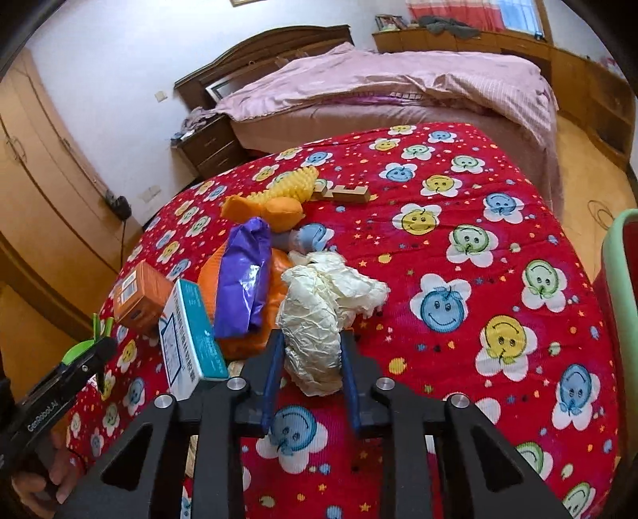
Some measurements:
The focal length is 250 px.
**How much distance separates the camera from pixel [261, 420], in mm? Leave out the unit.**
65

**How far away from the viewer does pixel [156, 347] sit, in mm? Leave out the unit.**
188

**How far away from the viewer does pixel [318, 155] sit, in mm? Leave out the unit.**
291

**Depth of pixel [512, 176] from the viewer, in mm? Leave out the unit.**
160

